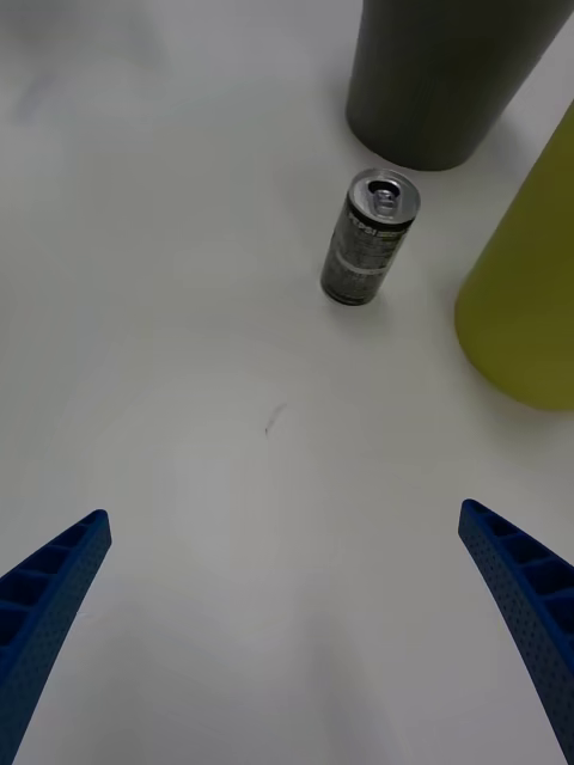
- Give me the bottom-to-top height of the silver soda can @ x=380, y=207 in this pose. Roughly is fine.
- 10 cm
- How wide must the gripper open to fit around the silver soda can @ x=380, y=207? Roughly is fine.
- 5 cm
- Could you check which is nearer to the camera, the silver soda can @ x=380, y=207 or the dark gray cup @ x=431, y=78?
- the silver soda can
